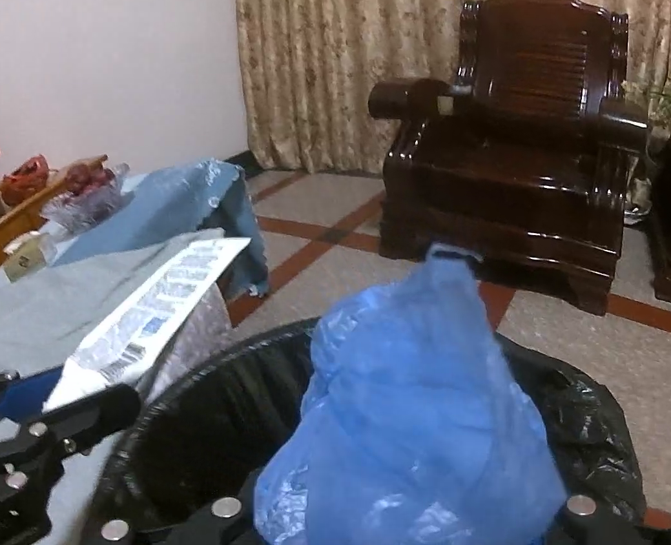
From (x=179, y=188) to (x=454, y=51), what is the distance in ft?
4.690

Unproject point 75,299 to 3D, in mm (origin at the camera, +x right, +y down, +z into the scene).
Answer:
(-409, 25, 521)

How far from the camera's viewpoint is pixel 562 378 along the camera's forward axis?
20.9 cm

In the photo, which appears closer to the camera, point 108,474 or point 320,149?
point 108,474

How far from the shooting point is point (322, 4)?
188.7 cm

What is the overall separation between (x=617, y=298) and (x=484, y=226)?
509 millimetres

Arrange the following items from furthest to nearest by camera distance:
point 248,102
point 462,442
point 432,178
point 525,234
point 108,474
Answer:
point 248,102
point 432,178
point 525,234
point 108,474
point 462,442

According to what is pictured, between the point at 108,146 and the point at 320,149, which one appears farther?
the point at 320,149

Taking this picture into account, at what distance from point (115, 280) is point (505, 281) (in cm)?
110.7

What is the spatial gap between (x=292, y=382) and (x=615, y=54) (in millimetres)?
1588

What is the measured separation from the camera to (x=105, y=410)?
125 mm

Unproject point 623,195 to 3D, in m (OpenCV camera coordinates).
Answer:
(0.757, -0.238, 0.851)

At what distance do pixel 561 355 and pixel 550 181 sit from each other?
49.4cm

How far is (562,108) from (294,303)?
1256mm

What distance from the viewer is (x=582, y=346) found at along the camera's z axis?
903 millimetres

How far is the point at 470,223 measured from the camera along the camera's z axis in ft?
3.792

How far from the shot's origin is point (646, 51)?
1080 millimetres

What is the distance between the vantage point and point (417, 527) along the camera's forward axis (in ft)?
0.198

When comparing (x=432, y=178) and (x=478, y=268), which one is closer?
(x=432, y=178)

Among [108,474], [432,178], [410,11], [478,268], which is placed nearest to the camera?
[108,474]

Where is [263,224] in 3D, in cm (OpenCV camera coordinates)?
(-34.7, -23.2, 186.7)

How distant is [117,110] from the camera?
1.805m

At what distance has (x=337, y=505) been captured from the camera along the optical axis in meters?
0.066
